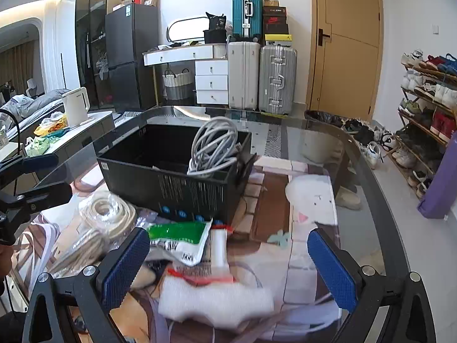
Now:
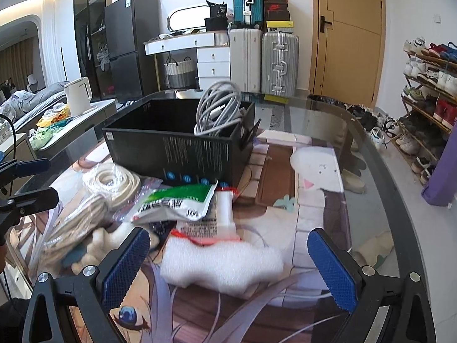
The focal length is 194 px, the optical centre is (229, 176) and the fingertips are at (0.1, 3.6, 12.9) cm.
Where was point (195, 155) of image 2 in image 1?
[190, 193]
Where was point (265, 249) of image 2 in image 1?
[257, 289]
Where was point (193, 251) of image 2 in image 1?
[189, 290]
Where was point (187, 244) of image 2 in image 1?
[183, 284]
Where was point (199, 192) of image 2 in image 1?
[194, 231]
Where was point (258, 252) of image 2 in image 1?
[251, 292]
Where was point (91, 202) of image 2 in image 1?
[88, 238]
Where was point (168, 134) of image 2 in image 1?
[162, 172]
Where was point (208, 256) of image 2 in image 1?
[203, 295]
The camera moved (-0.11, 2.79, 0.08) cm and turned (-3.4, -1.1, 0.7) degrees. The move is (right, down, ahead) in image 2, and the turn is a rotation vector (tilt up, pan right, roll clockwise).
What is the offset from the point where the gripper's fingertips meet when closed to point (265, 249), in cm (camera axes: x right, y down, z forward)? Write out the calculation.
In image 1: (257, 289)
Lens distortion: too large to triangulate
Depth ≈ 14.1 cm
Right of the camera ≈ 2.8 cm
Down from the camera ≈ 5.6 cm
Offset = (right, down, depth) - fingertips = (2.8, 5.6, 14.1) - (0.1, 3.6, 12.9) = (2.7, 2.0, 1.2) cm
Is that point where the fingertips would close? no
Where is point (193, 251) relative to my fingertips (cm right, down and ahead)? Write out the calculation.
In image 1: (189, 290)
Lens distortion: too large to triangulate
Depth ≈ 14.0 cm
Right of the camera ≈ -2.8 cm
Down from the camera ≈ 5.8 cm
Offset = (right, down, depth) - fingertips = (-2.8, 5.8, 14.0) - (0.1, 3.6, 12.9) = (-2.9, 2.2, 1.1) cm
Is that point where the fingertips would close? no
